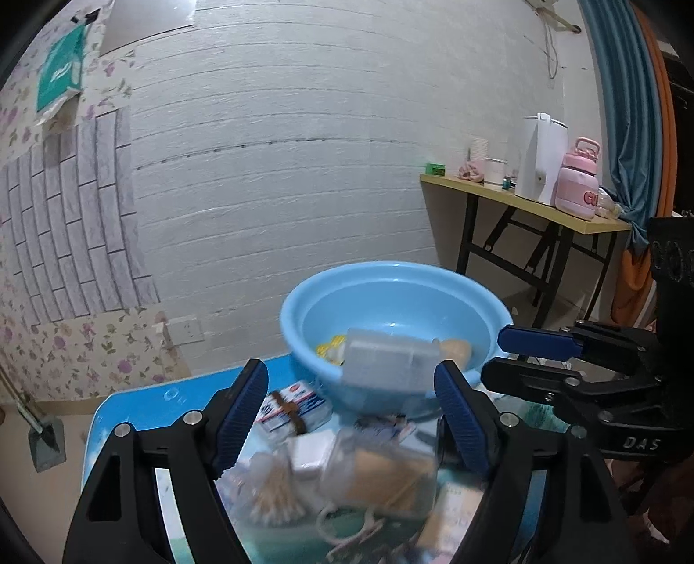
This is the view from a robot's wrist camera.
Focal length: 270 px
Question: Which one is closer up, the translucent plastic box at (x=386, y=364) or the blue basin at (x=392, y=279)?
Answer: the translucent plastic box

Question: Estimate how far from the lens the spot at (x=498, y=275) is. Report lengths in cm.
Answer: 126.3 cm

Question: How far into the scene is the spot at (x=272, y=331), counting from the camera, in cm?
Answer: 88.3 cm

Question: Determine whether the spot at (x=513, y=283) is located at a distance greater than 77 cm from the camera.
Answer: yes

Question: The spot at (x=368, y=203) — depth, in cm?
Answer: 82.8 cm

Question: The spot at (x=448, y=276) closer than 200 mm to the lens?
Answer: no

